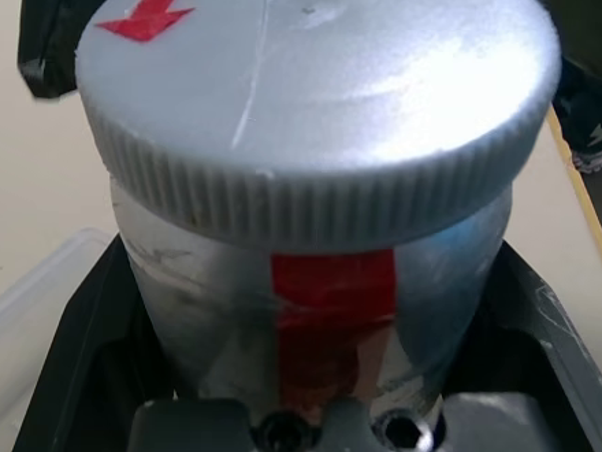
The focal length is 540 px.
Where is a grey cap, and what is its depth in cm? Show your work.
Position in the image: (348, 91)
Edges: (81, 91), (553, 91)
Size in the image = 553 - 81 = 472 px
Actual size ≈ 5.4 cm
Depth = focal length * actual size / size in the image = 540 * 5.4 / 472 = 6.2 cm
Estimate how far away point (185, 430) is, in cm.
6.2
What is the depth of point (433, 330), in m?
0.074
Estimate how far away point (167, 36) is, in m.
0.069
